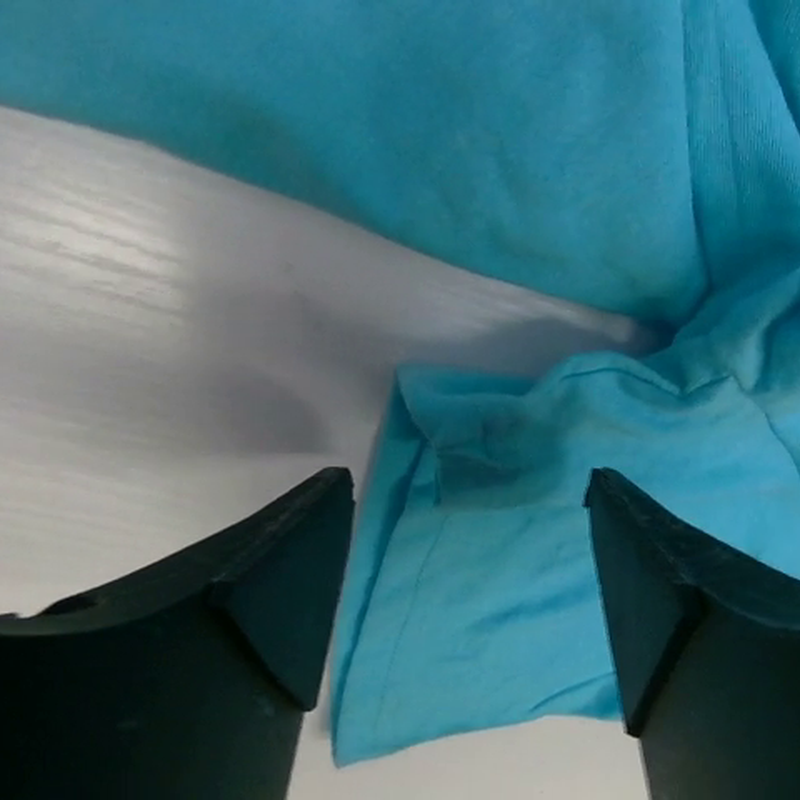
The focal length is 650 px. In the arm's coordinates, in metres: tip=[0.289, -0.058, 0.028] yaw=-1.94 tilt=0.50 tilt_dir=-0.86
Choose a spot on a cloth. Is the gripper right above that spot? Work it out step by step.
Cloth: pixel (780, 182)
Where the gripper would land: (462, 463)
Offset right in the image ≈ 0.064 m
Offset up in the image ≈ 0.064 m
Image right, in the arm's axes = (cos(yaw), sin(yaw)) = (cos(-1.94), sin(-1.94)) = (-0.361, -0.933)
Image up, in the arm's axes = (-sin(yaw), cos(yaw)) = (0.933, -0.361)
Move = offset right × image right + offset up × image up = 0.064 × (-0.361, -0.933) + 0.064 × (0.933, -0.361) = (0.037, -0.083) m
Goal = tip + move = (0.289, -0.058) + (0.037, -0.083) = (0.326, -0.141) m
Length of the move = √(0.037² + (-0.083)²) = 0.091 m
Lined up (within 0.02 m)? 0.091 ≥ 0.02, so no
